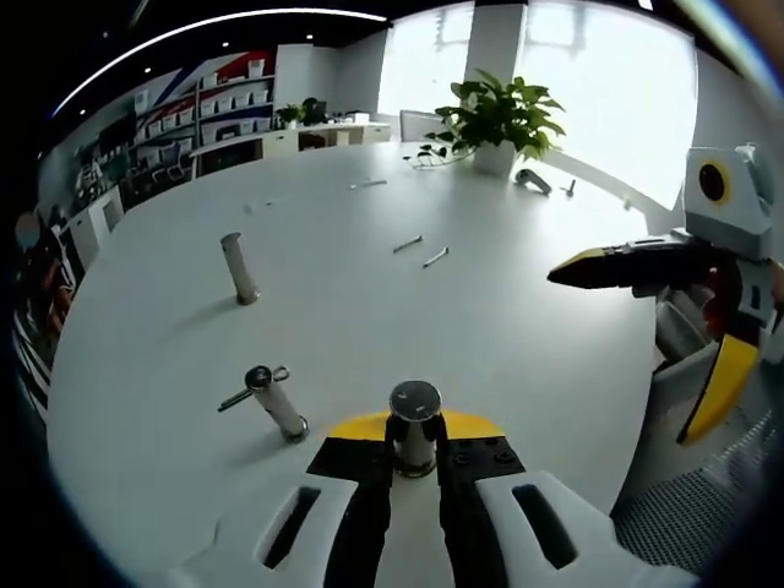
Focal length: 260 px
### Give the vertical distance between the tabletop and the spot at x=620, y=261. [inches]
Its height is 4.0 inches.

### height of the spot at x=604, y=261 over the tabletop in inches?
Its height is 3.8 inches.

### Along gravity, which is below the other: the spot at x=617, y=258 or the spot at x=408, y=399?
The spot at x=408, y=399 is lower.

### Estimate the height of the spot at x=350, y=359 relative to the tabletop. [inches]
Its height is 0.0 inches.

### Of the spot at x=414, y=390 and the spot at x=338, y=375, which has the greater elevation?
It's the spot at x=414, y=390.

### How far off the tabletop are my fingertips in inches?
I'd estimate 1.4 inches.

